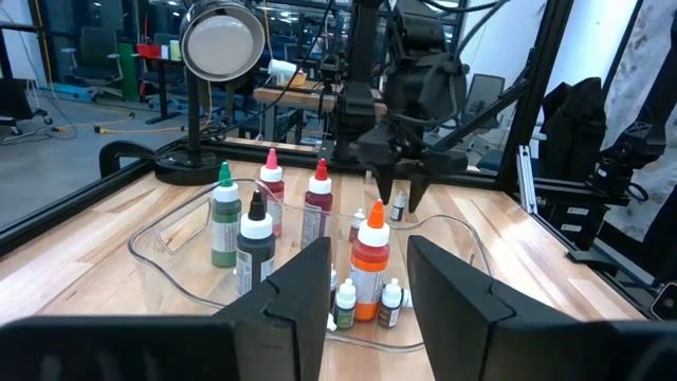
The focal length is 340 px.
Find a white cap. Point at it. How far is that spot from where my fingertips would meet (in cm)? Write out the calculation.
Where the fingertips would meet: pixel (373, 254), depth ≈ 11.0 cm
White cap: pixel (391, 296), depth ≈ 32.7 cm
Forward = object depth − fingertip depth = 32.7 − 11.0 = 21.7 cm
Right of the fingertips ≈ 3.8 cm
Down from the fingertips ≈ 7.9 cm
Total distance = √(forward² + right² + down²) = √(21.7² + 3.8² + 7.9²) = 23.4 cm
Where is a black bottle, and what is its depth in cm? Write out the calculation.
Pixel: (255, 237)
Edges: (237, 243), (274, 245)
Size in the image = √((274 − 237)² + (245 − 243)²) = 37 px
True size ≈ 2.8 cm
Distance = focal length × true size / size in the image = 340 × 2.8 / 37 = 25.7 cm
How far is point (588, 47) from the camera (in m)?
3.111
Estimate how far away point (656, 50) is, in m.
2.613
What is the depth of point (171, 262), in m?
0.392
